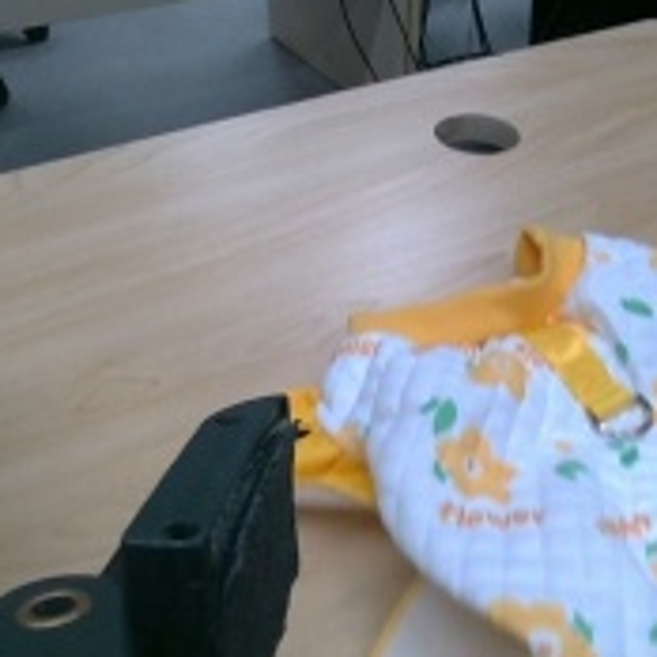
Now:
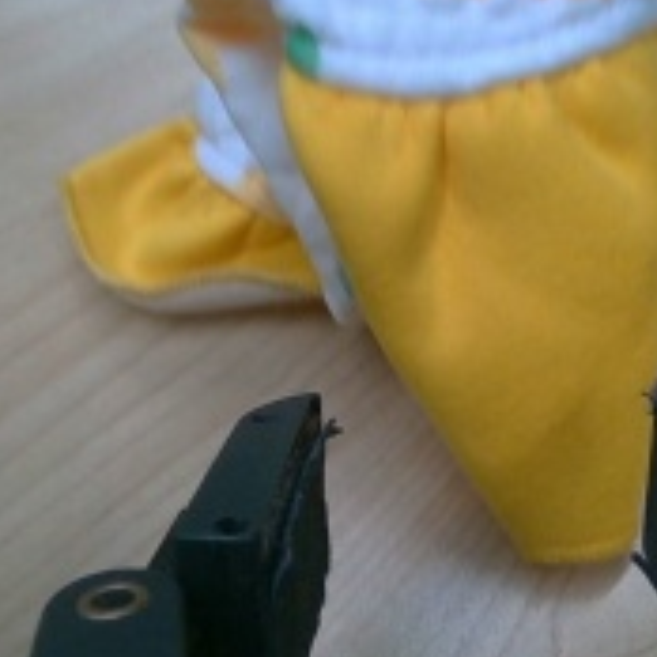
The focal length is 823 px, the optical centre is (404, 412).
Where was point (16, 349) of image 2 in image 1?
out of view
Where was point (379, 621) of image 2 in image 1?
out of view
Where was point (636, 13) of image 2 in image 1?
out of view
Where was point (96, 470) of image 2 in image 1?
out of view
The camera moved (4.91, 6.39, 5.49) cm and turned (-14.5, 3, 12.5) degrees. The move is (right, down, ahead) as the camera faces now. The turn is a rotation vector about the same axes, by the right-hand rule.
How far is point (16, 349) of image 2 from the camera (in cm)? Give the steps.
Match in image 1: out of view, so can't triangulate
Depth by eye ≈ 17.3 cm
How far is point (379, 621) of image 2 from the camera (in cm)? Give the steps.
Match in image 1: out of view, so can't triangulate
Depth by eye ≈ 14.0 cm
